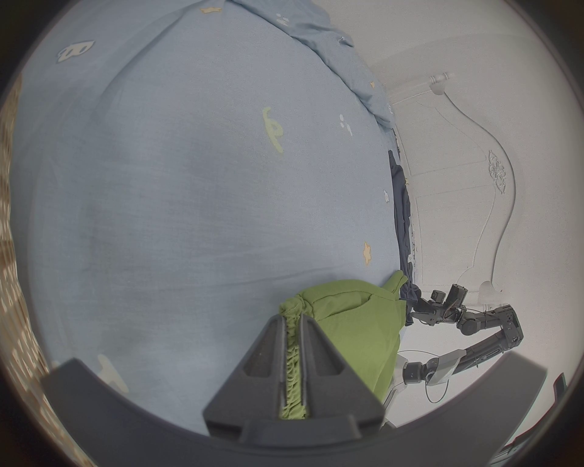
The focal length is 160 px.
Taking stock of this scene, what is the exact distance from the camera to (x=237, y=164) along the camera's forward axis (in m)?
0.105

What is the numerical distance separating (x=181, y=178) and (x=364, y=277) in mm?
260

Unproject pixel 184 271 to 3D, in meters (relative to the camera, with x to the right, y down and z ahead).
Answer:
(-0.060, 0.021, 0.077)

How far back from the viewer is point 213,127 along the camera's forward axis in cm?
9.3

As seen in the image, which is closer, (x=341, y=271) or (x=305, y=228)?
(x=305, y=228)

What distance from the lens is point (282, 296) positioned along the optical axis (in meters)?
0.122

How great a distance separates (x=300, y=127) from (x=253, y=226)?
13.3 centimetres

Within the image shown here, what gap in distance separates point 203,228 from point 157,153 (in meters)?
0.054

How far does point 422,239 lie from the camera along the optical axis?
2.361 feet

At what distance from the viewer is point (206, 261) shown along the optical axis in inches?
3.39

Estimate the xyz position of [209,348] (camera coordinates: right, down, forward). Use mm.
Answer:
(-51, 72, 78)

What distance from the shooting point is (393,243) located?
38.9cm

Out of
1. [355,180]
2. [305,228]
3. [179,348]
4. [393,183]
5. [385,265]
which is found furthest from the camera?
[393,183]

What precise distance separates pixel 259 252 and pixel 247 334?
6.0 cm

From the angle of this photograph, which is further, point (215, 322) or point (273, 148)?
point (273, 148)

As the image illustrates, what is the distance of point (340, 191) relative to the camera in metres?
0.204

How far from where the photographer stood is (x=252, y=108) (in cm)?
11.7

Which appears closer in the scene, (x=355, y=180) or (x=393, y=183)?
(x=355, y=180)

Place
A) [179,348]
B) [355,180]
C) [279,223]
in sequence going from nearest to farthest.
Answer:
[179,348], [279,223], [355,180]

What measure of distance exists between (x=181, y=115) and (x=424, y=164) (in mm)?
1074

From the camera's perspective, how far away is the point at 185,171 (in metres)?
0.081

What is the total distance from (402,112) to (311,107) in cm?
107.5

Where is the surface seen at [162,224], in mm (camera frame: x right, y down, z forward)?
(-70, -5, 71)
